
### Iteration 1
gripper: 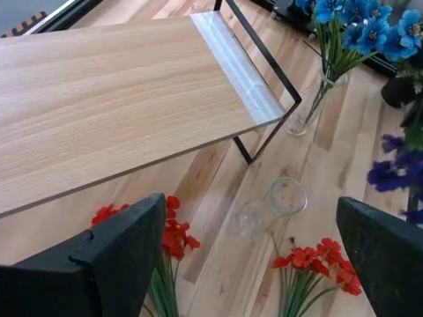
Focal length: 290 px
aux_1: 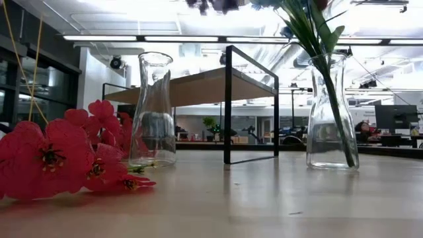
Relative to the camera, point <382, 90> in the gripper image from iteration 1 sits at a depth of 0.656m.
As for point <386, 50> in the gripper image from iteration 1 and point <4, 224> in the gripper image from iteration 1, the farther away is point <4, 224> in the gripper image from iteration 1.

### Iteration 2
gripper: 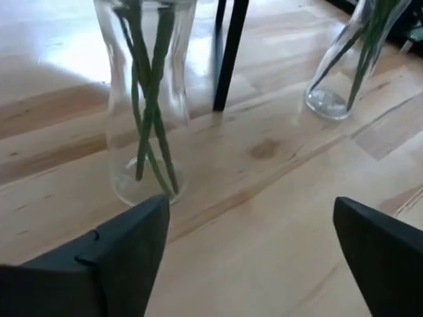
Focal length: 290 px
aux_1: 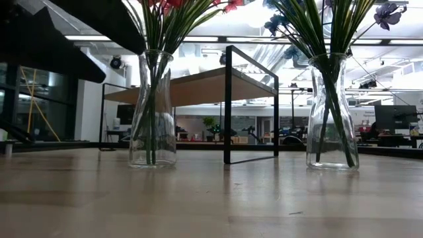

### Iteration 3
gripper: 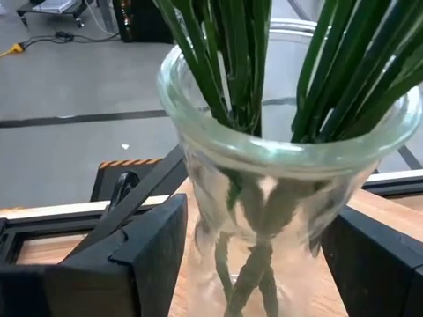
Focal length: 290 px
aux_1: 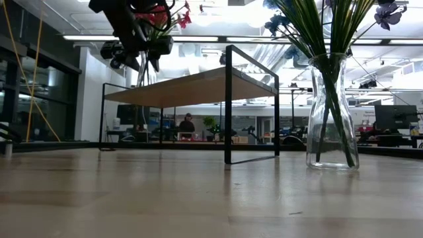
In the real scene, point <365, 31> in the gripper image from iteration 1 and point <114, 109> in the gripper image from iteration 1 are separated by 0.274m, point to point.
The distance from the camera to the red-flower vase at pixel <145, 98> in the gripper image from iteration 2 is 0.156m.
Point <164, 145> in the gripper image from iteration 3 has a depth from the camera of 1.662m.
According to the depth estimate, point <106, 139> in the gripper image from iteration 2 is 0.239m from the camera.
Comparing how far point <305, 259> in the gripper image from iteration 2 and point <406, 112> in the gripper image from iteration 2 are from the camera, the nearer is point <305, 259> in the gripper image from iteration 2.
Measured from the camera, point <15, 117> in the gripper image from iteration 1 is 0.287m away.
